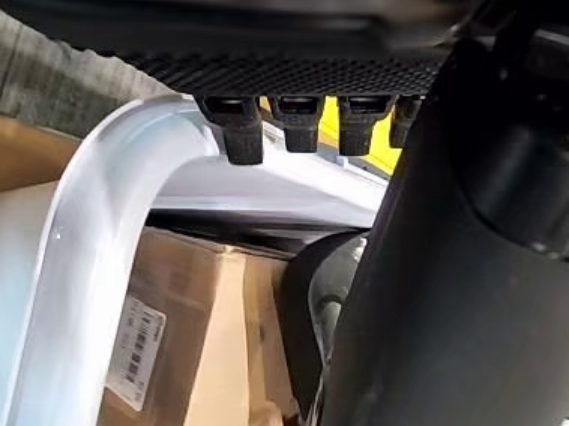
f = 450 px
Could you check which is nearer to the camera, point (x=533, y=164) or point (x=418, y=72)? Tell me briefly.
Checking point (x=533, y=164) against point (x=418, y=72), the one with less depth is point (x=533, y=164).
Could you check which is nearer to the camera, point (x=563, y=215) or point (x=231, y=383)? Tell me briefly.
Checking point (x=563, y=215) against point (x=231, y=383), the one with less depth is point (x=563, y=215).
Could you check which is nearer to the camera, point (x=419, y=312) or point (x=394, y=137)? Tell me briefly.
Checking point (x=419, y=312) against point (x=394, y=137), the one with less depth is point (x=419, y=312).
How far back from the lens is point (x=554, y=245)? Tell me briefly.
Point (x=554, y=245) sits 67 millimetres from the camera.
